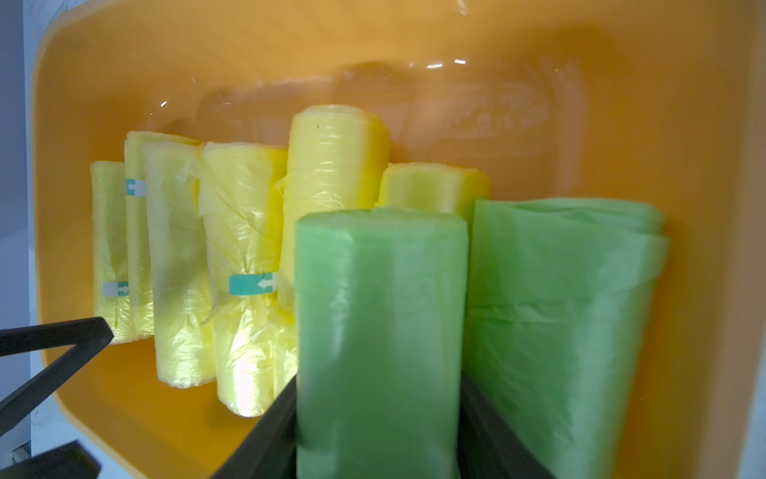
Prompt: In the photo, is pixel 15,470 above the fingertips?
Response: No.

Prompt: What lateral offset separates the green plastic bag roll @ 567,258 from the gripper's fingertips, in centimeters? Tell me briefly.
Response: For the green plastic bag roll @ 567,258: 5.1 centimetres right.

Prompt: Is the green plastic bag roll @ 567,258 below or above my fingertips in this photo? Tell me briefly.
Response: The green plastic bag roll @ 567,258 appears above the fingertips in the photo.

